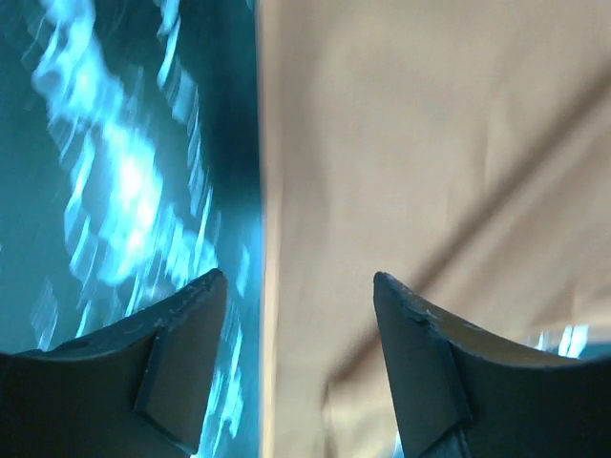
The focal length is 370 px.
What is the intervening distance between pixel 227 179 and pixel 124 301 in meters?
0.088

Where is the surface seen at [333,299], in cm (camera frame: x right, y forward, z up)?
(1.6, 22.4, -4.0)

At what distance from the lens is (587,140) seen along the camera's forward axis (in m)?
0.216

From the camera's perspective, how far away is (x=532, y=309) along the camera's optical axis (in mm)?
261

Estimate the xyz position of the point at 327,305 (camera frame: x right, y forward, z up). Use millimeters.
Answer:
(13, 225, -44)

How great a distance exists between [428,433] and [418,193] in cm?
14.3

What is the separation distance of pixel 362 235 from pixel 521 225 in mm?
104

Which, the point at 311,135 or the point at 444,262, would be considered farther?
the point at 444,262

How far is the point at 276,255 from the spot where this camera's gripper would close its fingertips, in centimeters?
5.8

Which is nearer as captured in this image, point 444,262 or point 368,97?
point 368,97

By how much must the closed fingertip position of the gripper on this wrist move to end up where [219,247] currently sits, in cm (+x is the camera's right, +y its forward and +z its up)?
(-4.4, 4.8, 1.1)

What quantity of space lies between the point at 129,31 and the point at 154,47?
0.42 inches

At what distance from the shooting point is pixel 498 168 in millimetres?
211

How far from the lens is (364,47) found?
0.172 metres

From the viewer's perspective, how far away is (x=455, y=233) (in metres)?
0.222

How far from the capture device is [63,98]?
0.515 feet

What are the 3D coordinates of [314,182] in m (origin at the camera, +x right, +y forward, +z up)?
(0.004, 0.193, 0.026)

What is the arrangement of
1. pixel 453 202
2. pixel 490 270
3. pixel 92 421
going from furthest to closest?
pixel 490 270 → pixel 453 202 → pixel 92 421

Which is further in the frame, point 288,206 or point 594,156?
point 594,156

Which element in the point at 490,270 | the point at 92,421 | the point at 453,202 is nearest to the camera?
the point at 92,421

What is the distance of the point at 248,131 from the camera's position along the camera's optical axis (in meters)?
0.177

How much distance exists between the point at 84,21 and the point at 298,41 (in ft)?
0.287

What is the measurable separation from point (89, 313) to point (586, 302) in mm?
329

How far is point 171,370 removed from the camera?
0.089m

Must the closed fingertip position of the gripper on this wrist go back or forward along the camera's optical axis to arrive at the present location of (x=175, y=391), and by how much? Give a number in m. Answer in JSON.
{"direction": "back", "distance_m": 0.056}

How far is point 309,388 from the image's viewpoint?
9.79 inches

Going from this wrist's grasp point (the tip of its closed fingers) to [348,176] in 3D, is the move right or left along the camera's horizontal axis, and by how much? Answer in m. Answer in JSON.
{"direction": "right", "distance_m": 0.024}
